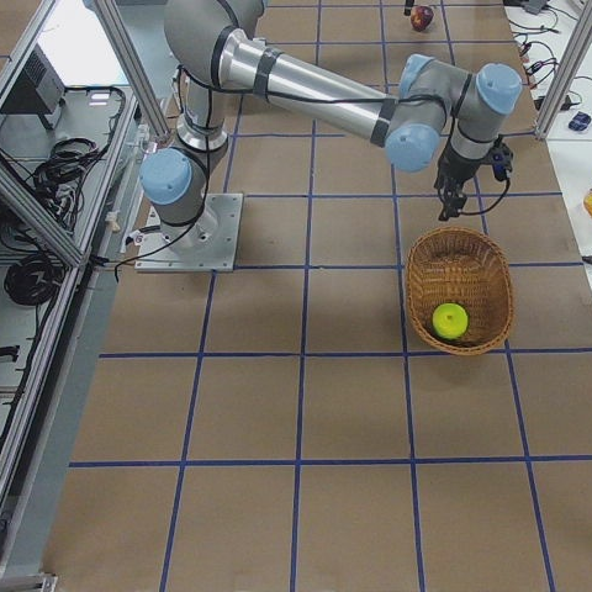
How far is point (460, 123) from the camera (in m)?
0.81
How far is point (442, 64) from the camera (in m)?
0.76
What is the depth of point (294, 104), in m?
0.71
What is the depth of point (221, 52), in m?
0.68
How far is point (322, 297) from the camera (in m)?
1.14
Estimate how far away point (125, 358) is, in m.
1.06
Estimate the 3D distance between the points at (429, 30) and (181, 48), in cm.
128.6
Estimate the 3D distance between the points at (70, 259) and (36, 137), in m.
0.88
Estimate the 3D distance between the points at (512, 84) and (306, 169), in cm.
73.3
